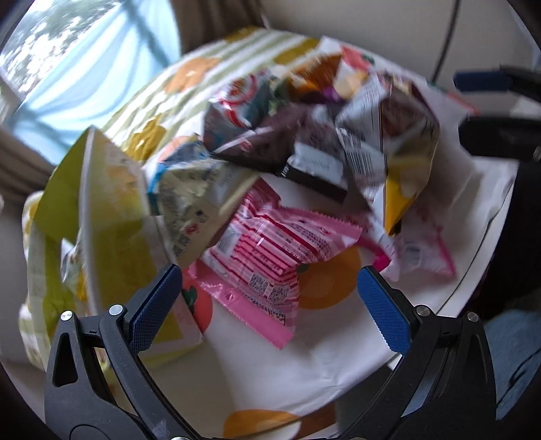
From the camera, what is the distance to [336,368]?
0.540ft

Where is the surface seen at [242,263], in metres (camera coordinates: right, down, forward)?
(-0.021, 0.043, 0.158)

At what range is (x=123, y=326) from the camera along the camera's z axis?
0.055 meters

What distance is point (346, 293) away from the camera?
0.183 metres

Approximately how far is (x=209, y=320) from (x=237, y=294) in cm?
6.3

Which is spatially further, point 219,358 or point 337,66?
point 337,66

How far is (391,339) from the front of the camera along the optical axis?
6.5cm

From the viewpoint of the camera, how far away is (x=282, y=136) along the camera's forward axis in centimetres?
17.4

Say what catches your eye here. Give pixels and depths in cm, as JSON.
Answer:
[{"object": "silver bag", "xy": [389, 141], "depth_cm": 11.9}, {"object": "pink striped bag", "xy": [266, 254], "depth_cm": 15.2}, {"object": "dark brown bag", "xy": [286, 149], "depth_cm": 17.4}, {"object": "yellow-green open box", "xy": [108, 210], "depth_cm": 17.4}]

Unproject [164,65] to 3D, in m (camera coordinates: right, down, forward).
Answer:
(-0.710, -0.964, 1.022)

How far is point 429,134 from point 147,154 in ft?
2.579

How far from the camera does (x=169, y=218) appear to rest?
0.181 m

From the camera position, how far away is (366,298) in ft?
0.311

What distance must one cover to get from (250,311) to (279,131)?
16.1 cm

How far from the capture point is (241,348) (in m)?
0.184

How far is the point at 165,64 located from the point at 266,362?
1.578 meters

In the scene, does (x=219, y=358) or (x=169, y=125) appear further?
(x=169, y=125)

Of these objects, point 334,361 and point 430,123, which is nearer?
point 430,123
